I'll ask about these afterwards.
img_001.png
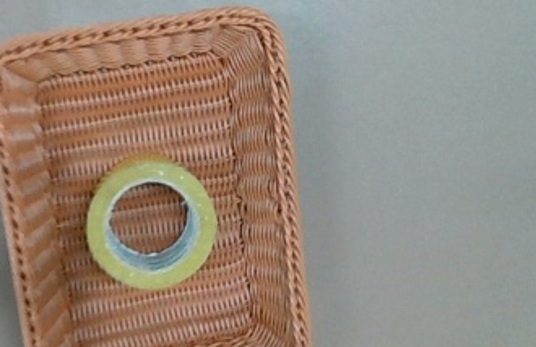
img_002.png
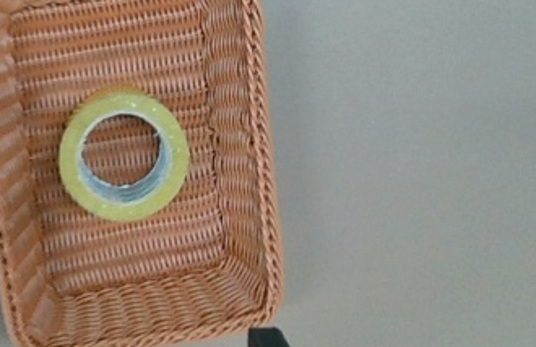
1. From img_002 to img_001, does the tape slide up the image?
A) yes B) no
B
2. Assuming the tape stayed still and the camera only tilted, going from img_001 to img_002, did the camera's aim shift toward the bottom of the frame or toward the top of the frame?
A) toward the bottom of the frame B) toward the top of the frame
A
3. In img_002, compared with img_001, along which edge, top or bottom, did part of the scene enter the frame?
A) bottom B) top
A
